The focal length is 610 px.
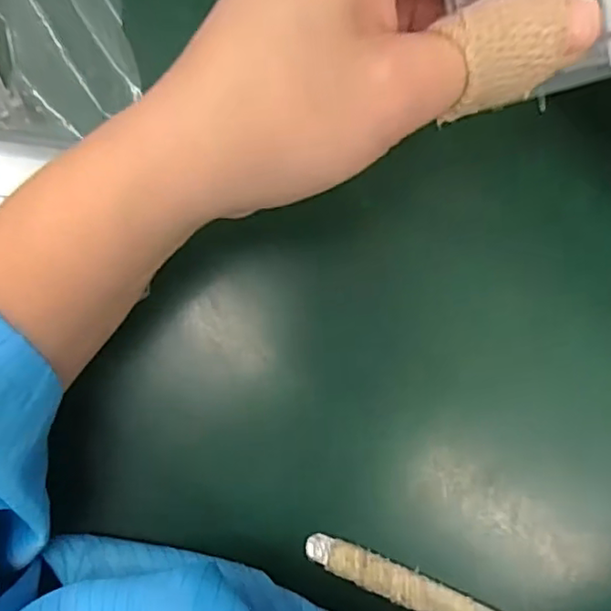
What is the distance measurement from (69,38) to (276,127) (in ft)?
0.433

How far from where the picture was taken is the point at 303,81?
14.6 centimetres

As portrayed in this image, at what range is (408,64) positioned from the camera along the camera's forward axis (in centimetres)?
15.3

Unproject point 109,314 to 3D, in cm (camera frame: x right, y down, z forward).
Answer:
(-6.4, 0.3, 19.2)

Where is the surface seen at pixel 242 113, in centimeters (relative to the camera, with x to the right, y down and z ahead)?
(-1.6, -4.4, 14.8)

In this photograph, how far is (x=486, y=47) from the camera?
0.510 feet

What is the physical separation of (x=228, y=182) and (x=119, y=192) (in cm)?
2.9

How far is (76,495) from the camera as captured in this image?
0.817 ft

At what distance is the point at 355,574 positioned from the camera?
0.751 feet

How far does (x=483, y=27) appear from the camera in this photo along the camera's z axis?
6.13 inches

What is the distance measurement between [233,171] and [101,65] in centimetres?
11.3

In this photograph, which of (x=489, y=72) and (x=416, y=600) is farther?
(x=416, y=600)

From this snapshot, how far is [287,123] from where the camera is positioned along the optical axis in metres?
0.148

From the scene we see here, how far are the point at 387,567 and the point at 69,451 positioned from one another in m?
0.140

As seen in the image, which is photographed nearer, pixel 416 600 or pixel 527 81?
pixel 527 81

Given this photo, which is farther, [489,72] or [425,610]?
[425,610]

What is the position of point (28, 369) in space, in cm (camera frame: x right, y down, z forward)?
(-8.3, 1.9, 17.2)

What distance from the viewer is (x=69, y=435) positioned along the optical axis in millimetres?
250

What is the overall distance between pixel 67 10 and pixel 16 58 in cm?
2.7

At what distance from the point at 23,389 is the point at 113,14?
141mm

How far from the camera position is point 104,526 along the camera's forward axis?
10.20 inches
